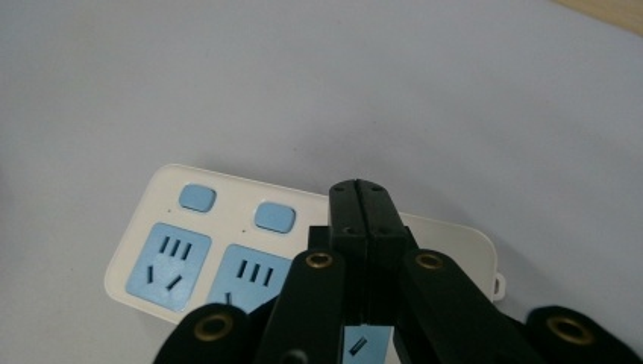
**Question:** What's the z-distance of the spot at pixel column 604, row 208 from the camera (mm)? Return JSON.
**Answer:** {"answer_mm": 148}

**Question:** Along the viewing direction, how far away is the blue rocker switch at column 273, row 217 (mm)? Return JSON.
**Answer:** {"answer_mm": 148}

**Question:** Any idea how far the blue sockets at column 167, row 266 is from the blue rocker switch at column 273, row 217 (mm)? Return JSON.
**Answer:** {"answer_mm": 54}

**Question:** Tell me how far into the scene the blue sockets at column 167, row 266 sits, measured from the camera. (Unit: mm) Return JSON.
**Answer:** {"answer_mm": 150}

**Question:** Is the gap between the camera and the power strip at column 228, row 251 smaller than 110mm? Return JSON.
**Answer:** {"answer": false}

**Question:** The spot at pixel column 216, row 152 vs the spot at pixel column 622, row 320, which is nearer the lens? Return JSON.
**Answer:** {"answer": "spot at pixel column 622, row 320"}

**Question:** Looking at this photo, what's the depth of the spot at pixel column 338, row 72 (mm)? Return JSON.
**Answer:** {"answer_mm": 208}

